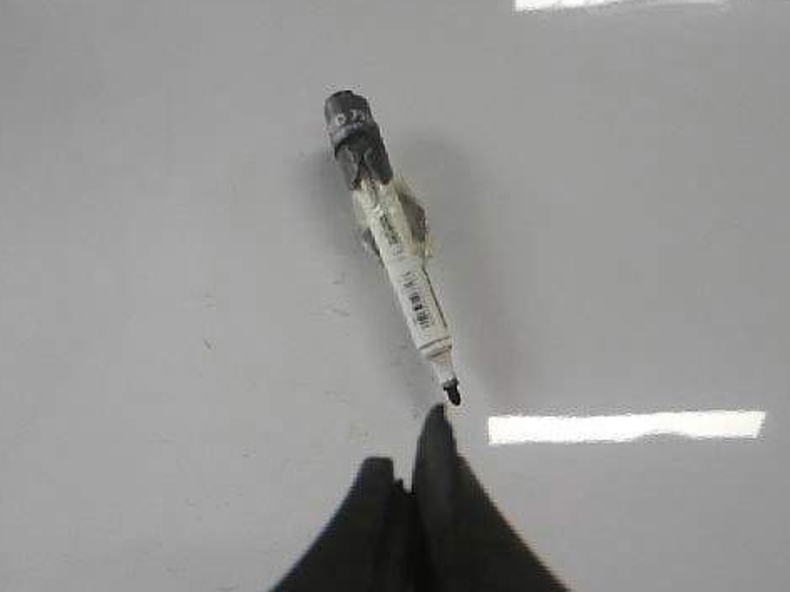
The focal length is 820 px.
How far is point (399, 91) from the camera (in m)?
0.37
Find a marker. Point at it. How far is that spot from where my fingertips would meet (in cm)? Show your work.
Where the fingertips would meet: pixel (415, 565), depth ≈ 11.6 cm
Marker: pixel (389, 213), depth ≈ 33.2 cm
Forward = object depth - fingertip depth = 33.2 - 11.6 = 21.6 cm
Right of the fingertips ≈ -1.1 cm
Down from the fingertips ≈ -8.0 cm
Straight-line distance = √(forward² + right² + down²) = √(21.6² + (-1.1)² + (-8.0)²) = 23.1 cm
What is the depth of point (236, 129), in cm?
36.8
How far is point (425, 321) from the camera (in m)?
0.33
